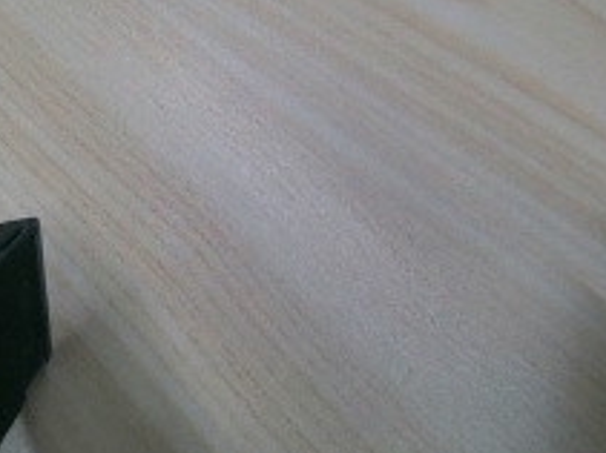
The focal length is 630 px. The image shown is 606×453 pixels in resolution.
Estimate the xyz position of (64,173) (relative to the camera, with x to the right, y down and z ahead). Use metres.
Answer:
(-0.043, -0.010, 0.111)

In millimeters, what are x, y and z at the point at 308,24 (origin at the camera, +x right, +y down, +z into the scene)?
(1, -42, 127)

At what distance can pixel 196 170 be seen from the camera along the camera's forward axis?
0.112 metres

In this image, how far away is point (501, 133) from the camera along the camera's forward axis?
4.62 inches

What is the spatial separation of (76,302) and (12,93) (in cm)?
4.6

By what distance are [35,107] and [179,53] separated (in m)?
0.030

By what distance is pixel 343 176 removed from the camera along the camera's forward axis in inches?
4.42

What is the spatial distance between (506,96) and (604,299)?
4.2cm

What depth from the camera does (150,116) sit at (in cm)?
11.6

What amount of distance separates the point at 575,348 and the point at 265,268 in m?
0.051

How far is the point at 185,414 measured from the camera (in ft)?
0.311

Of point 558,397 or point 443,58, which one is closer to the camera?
point 558,397

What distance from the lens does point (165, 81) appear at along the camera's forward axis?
12.0 cm

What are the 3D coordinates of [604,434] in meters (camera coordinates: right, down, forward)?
(0.045, 0.031, 0.096)

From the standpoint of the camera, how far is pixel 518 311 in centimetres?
10.3

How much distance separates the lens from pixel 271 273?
10.4 cm

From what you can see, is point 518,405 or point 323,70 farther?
point 323,70

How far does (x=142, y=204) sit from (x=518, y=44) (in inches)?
3.19

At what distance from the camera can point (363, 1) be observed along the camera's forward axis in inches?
5.11

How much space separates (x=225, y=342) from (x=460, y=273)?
0.040m

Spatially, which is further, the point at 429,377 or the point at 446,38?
the point at 446,38
